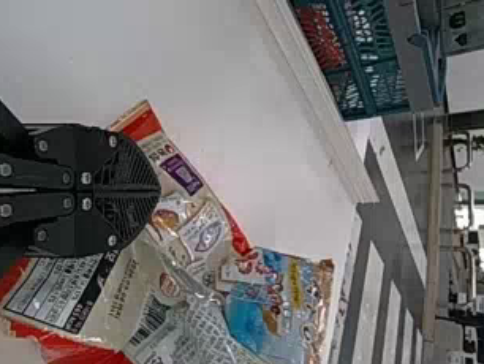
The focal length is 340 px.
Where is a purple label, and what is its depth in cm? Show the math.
Pixel: (182, 173)
Edge pixels: (167, 158), (198, 188)
Apparent size = √((198 − 167)² + (188 − 158)²) = 43 px
Physical size ≈ 3.5 cm
Depth = focal length × physical size / apparent size = 340 × 3.5 / 43 = 27.7 cm
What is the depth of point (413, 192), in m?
5.284
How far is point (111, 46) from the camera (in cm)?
23.5
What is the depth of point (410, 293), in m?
4.817
